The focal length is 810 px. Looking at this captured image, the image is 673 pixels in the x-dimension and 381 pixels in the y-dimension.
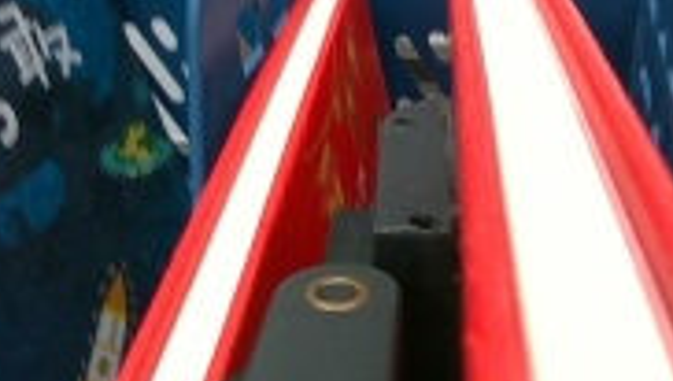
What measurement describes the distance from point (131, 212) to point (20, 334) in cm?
4.8

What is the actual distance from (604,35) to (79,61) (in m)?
0.136

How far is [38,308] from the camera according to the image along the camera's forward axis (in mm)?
195

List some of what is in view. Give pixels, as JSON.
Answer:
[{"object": "red book", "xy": [552, 227]}]

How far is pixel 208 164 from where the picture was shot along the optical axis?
0.440 ft

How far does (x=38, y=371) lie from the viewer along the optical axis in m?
0.194

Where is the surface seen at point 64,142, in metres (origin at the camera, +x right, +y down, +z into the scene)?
(-0.066, -0.012, 0.205)

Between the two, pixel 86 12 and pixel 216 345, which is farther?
pixel 86 12

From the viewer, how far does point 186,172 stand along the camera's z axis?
0.253 meters

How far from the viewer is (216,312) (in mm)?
88

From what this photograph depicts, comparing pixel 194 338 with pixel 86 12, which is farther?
pixel 86 12

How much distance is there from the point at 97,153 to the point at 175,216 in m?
0.037

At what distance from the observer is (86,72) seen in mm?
214

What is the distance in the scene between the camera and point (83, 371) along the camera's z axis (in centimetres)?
20.8

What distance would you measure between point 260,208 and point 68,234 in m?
0.118

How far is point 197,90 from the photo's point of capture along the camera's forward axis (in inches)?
5.06

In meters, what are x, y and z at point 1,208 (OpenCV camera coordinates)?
(-0.073, 0.003, 0.186)
